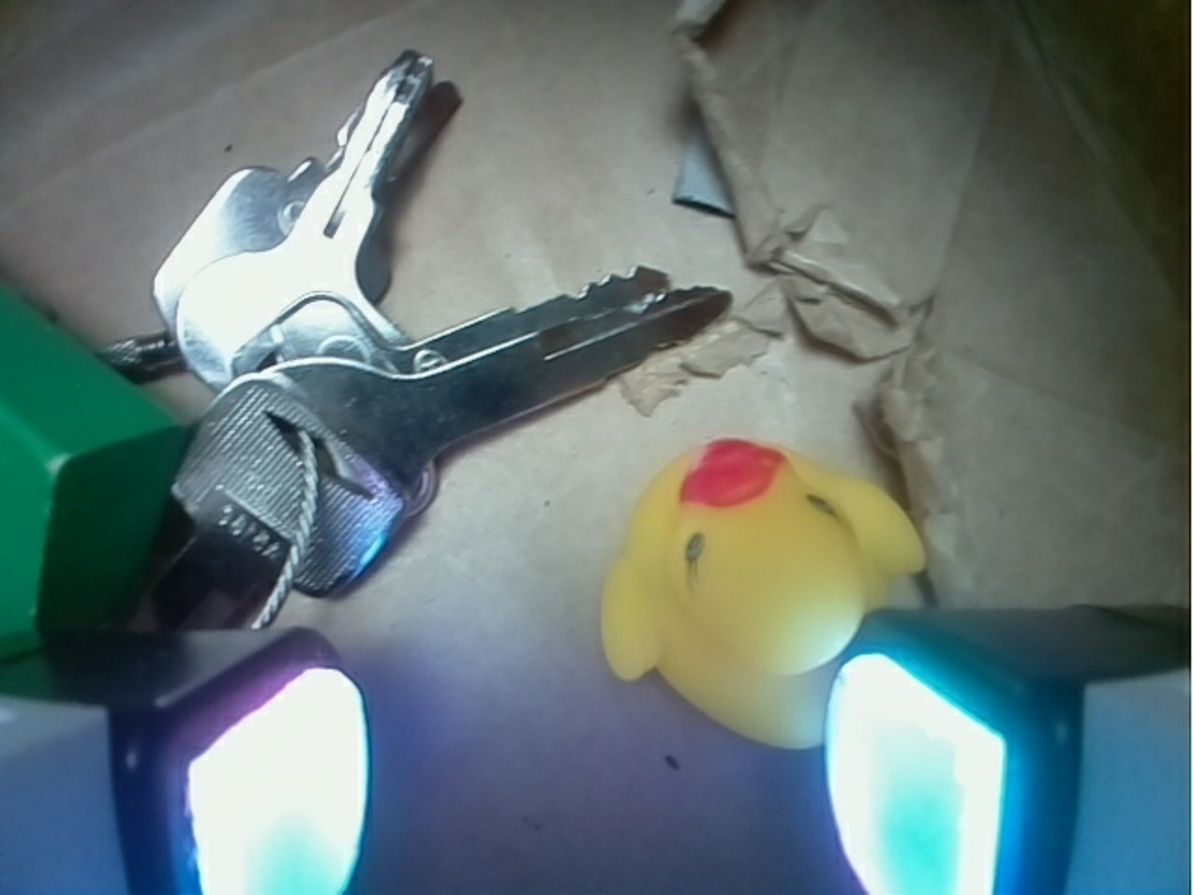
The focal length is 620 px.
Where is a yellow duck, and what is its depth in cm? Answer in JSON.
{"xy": [755, 588], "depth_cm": 6.5}
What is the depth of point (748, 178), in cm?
7.8
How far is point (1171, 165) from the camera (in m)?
0.076
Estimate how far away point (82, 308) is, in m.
0.084
